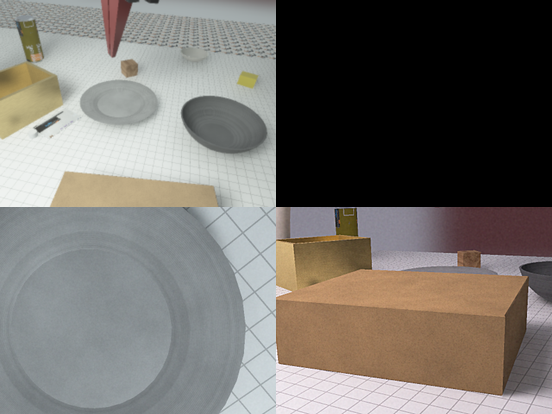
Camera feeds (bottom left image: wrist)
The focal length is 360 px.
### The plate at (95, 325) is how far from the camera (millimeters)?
231 millimeters.

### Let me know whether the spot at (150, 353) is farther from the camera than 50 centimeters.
No.

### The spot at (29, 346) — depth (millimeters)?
233 millimeters.

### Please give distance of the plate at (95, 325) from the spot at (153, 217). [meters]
0.074 meters.

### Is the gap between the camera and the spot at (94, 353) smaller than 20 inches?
Yes.

